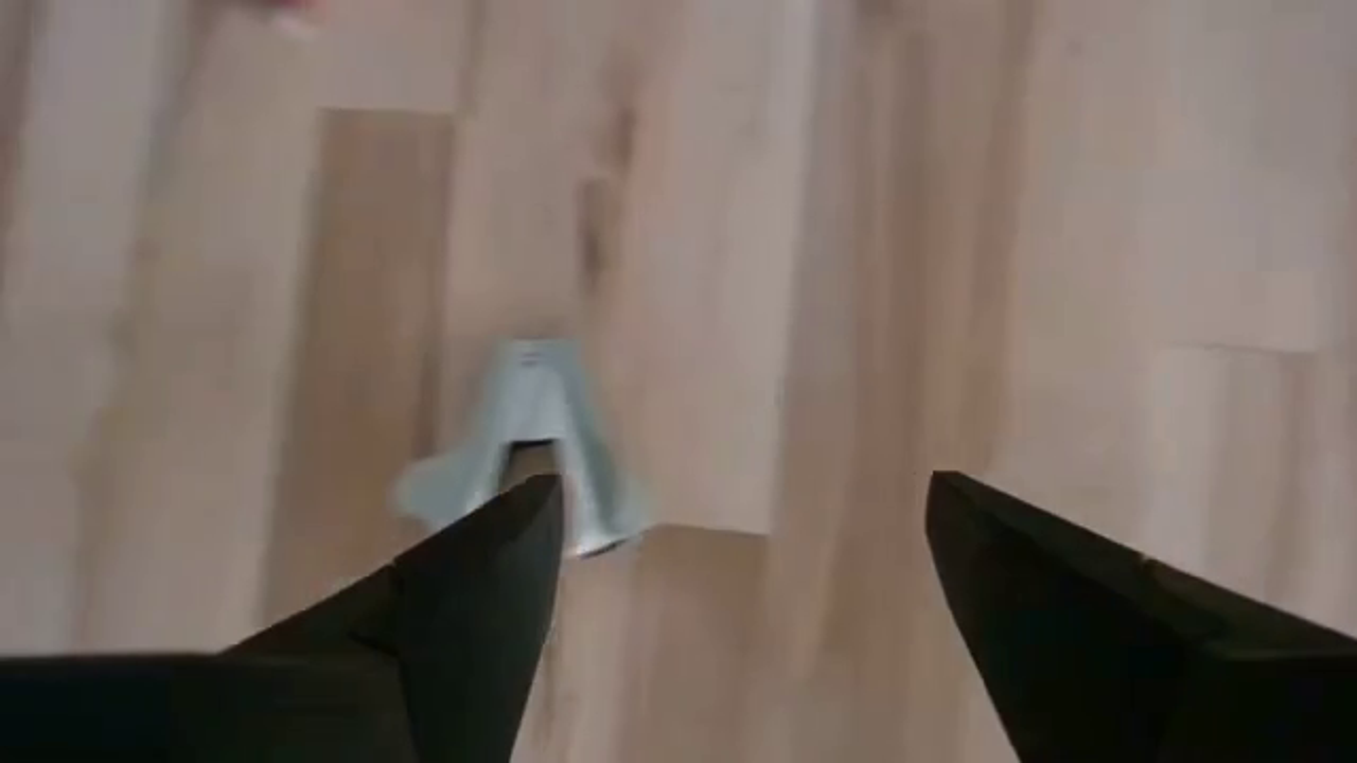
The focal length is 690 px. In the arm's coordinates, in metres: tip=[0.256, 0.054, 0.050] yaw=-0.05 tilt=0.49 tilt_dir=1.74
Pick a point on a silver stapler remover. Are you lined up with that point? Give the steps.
Silver stapler remover: pixel (535, 405)
Going straight down, the gripper lands at: (766, 487)
Gap right in the picture ≈ -0.058 m
Gap up in the picture ≈ 0.021 m
Picture right, in the arm's axes = (cos(yaw), sin(yaw)) = (cos(-0.05), sin(-0.05)) = (0.999, -0.050)
Picture up, in the arm's axes = (-sin(yaw), cos(yaw)) = (0.050, 0.999)
Move = gap right × picture right + gap up × picture up = -0.058 × (0.999, -0.050) + 0.021 × (0.050, 0.999) = (-0.057, 0.024) m
Target = tip + move = (0.256, 0.054) + (-0.057, 0.024) = (0.199, 0.078) m
Distance to move = √((-0.057)² + 0.024²) = 0.062 m
Lined up (within 0.02 m)? 0.062 ≥ 0.02, so no
